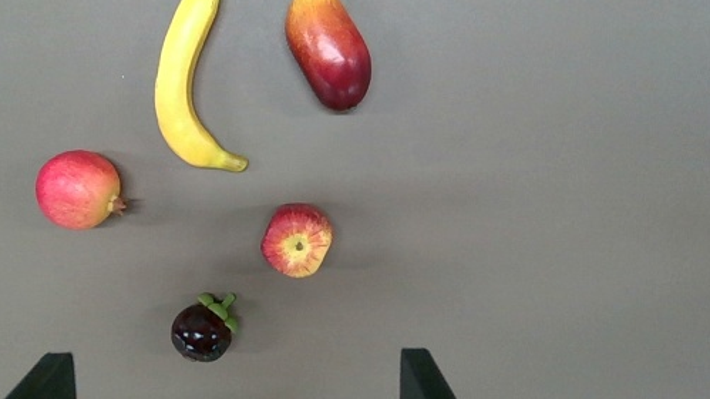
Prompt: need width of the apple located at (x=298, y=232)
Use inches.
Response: 2.3 inches

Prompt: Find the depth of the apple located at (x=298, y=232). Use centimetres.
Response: 51.5 centimetres

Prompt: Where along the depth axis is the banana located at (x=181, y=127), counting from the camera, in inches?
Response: 21.0 inches

